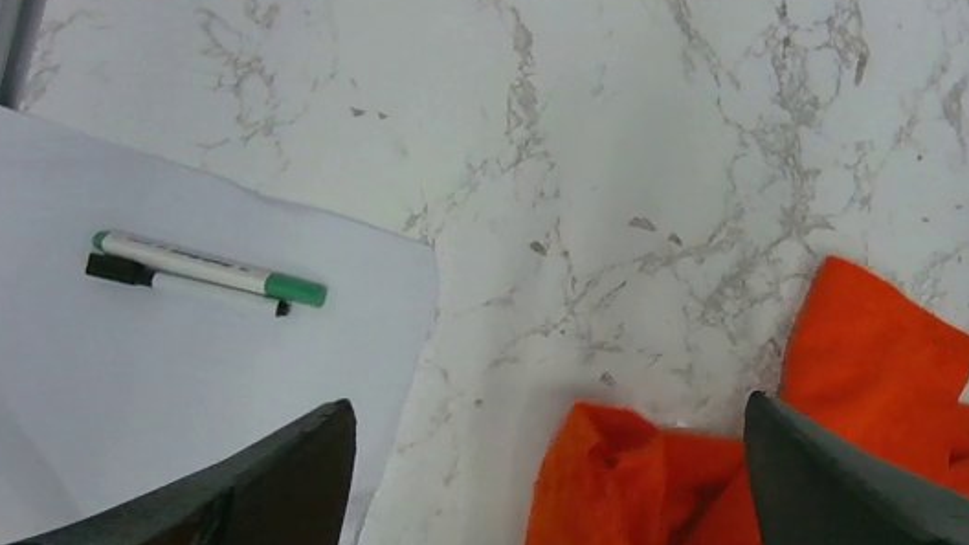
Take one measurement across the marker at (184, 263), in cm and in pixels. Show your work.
Physical size ≈ 12.4 cm
Endpoints: (92, 239), (323, 299)
Size in the image = √((323 − 92)² + (299 − 239)²) = 239 px
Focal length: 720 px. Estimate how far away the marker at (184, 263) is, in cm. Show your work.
Distance from the camera = focal length × physical size / size in the image = 720 × 12.4 / 239 = 37.4 cm
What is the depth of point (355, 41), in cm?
39.8
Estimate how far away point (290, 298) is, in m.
0.390
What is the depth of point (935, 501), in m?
0.092
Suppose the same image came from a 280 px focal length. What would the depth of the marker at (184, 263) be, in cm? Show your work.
Distance from the camera = focal length × physical size / size in the image = 280 × 12.4 / 239 = 14.5 cm
